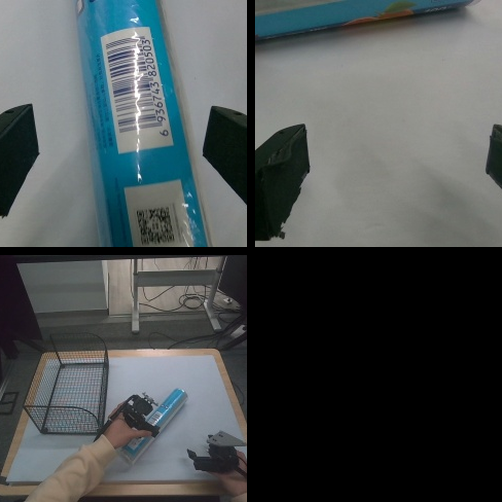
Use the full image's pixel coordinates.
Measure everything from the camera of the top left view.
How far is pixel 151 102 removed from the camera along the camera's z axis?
0.353 feet

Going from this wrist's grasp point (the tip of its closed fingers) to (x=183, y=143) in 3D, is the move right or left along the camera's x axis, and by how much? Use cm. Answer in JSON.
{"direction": "right", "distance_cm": 2.8}

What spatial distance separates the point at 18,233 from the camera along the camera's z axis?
14.2 centimetres

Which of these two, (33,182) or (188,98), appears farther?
(188,98)

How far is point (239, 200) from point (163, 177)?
0.307 feet

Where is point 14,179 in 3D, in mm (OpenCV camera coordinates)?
(-40, 21, 79)

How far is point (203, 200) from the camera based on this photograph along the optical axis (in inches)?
6.34

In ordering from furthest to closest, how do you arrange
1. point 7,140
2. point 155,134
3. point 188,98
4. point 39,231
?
point 188,98
point 39,231
point 155,134
point 7,140

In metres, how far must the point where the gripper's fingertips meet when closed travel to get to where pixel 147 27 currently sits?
0.058

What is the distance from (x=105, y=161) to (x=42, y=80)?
0.093 metres

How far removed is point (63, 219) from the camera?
147mm

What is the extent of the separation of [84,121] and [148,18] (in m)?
0.082

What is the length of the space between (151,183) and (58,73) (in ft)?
0.372

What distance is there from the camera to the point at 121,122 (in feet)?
0.351

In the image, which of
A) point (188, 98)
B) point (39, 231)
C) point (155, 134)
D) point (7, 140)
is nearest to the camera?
point (7, 140)

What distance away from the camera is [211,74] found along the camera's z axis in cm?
17.9

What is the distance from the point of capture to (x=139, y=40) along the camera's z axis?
0.372ft

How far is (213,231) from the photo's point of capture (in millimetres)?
157

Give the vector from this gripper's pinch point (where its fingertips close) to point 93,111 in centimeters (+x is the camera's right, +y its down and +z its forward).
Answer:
(-1.6, -1.4, 0.2)

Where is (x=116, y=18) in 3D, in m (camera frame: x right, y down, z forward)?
(-0.004, -0.055, 0.117)

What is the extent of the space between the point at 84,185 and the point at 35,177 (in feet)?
0.114

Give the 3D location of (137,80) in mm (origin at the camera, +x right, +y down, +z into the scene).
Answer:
(6, -21, 109)

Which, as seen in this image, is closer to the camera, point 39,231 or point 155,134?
point 155,134

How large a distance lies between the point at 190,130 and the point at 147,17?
8.7cm

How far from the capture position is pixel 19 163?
82 millimetres

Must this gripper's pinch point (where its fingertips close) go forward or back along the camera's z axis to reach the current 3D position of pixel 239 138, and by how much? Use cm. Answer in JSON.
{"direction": "back", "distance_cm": 2.7}
